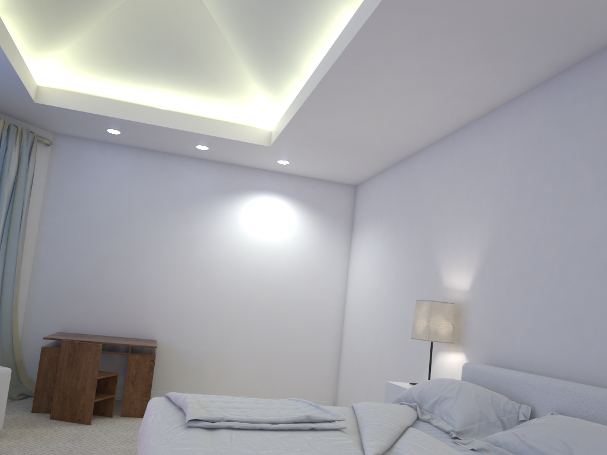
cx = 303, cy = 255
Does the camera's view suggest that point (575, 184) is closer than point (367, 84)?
Yes

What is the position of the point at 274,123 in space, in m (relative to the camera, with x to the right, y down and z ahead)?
(-0.28, -1.24, 4.94)

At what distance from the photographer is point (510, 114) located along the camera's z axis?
3366mm

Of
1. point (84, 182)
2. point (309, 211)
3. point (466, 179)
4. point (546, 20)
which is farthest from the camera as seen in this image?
point (309, 211)

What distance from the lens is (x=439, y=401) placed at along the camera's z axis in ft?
9.19

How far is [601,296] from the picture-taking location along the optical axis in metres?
2.49

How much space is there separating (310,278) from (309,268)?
0.34ft

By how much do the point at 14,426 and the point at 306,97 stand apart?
3124 mm

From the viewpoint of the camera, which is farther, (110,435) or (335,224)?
(335,224)

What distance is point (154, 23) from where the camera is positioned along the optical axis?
4.09 metres

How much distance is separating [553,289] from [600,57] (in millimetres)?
1216

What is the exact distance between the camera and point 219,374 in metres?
5.37

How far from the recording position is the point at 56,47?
163 inches

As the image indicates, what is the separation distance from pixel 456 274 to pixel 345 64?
1.64 metres

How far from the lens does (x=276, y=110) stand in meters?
4.73

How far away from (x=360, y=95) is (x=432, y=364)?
2.00 m

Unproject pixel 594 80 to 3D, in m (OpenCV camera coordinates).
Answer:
(1.50, -0.90, 2.71)

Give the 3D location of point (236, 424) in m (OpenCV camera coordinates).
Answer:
(-0.26, 0.67, 2.07)

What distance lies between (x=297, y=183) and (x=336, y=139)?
4.47 feet

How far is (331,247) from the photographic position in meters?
5.81

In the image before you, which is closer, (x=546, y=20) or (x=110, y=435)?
(x=546, y=20)

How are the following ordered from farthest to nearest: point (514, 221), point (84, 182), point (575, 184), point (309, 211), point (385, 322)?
point (309, 211) > point (84, 182) > point (385, 322) > point (514, 221) > point (575, 184)

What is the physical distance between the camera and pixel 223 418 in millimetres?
2093
